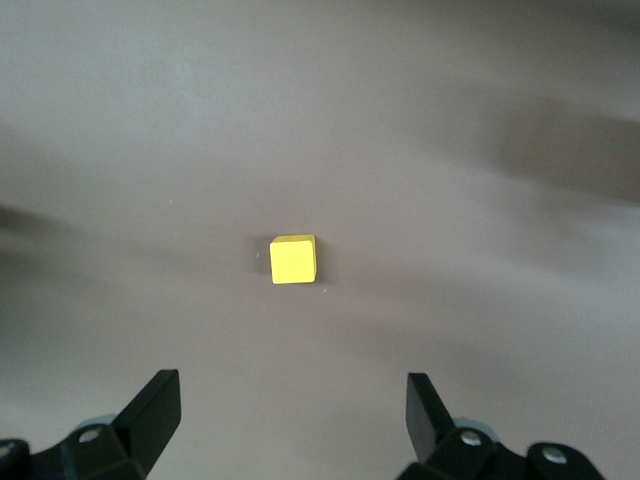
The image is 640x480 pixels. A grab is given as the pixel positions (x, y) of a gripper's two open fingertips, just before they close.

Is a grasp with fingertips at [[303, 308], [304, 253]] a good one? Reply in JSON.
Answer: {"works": false, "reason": "finger_hits_object"}

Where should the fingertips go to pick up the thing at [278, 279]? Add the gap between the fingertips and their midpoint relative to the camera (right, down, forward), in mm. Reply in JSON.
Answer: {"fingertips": [[267, 258], [324, 254]], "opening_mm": 70, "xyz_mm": [-33, 19, 477]}

